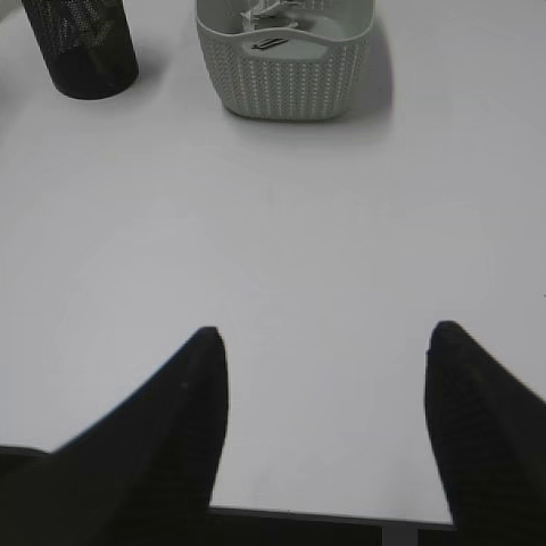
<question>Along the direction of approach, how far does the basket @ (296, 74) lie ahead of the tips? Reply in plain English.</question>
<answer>37.1 cm along the approach axis.</answer>
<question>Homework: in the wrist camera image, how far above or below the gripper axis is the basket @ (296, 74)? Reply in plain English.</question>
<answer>You need 1.7 cm up.</answer>
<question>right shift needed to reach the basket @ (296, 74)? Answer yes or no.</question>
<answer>no</answer>
